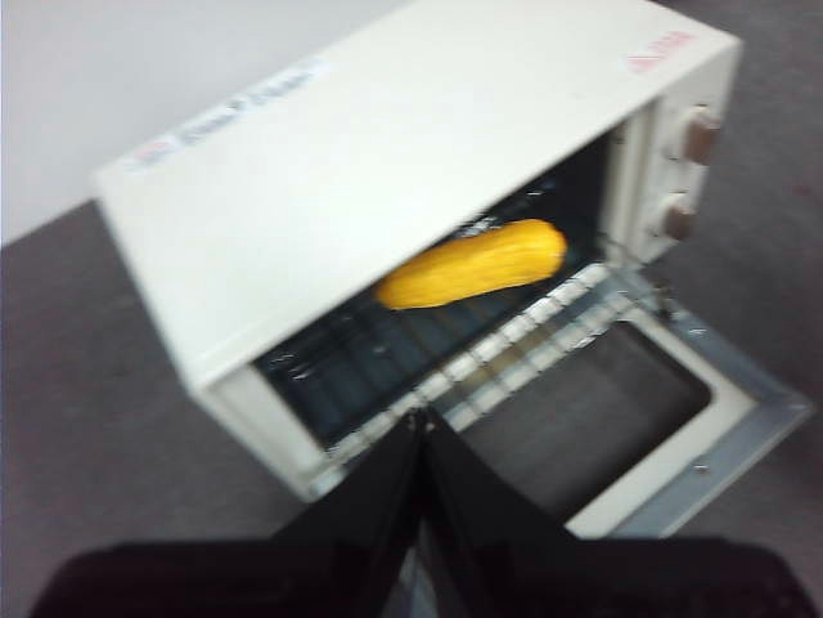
What's the actual width across the corn? My estimate is 39 millimetres.
Estimate the distance from the camera to the corn. That's 382 millimetres.
So how long's the corn? I'd say 132 millimetres.
